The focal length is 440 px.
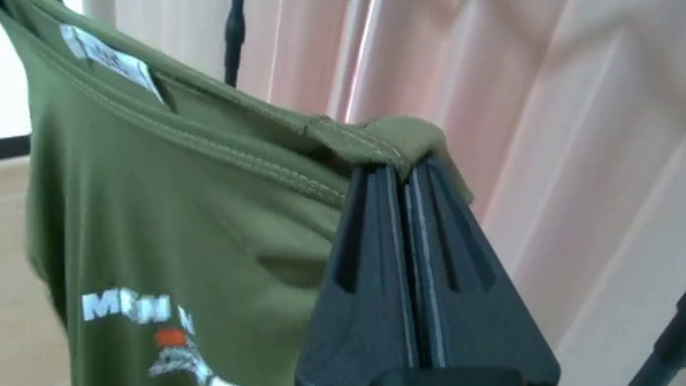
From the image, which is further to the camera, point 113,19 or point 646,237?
point 113,19

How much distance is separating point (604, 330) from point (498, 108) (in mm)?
356

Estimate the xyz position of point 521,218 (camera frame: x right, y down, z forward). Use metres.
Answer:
(0.271, 0.039, 0.650)

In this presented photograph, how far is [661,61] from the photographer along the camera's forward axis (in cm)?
46.5

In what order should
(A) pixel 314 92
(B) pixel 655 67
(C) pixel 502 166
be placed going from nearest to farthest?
(B) pixel 655 67, (C) pixel 502 166, (A) pixel 314 92

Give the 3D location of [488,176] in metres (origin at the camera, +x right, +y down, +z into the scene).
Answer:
(0.210, -0.023, 0.616)

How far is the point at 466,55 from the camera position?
0.605 meters

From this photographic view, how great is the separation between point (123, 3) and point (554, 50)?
1.010 metres

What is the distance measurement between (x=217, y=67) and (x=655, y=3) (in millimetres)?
765

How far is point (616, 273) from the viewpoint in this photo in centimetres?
57.2

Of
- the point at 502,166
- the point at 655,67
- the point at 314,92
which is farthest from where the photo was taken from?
the point at 314,92

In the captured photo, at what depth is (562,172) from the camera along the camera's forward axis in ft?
1.918

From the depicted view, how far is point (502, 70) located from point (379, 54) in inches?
7.53

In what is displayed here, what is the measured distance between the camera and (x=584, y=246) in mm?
592

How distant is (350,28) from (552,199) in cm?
41.4

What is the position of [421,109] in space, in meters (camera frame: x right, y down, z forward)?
(0.128, -0.135, 0.700)

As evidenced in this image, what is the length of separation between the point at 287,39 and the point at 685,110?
1.910 ft

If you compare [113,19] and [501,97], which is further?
[113,19]

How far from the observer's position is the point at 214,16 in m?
0.859

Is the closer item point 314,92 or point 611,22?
point 611,22

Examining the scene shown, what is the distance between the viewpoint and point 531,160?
60.0 centimetres

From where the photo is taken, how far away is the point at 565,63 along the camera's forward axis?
52.8cm

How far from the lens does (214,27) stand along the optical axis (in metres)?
0.869
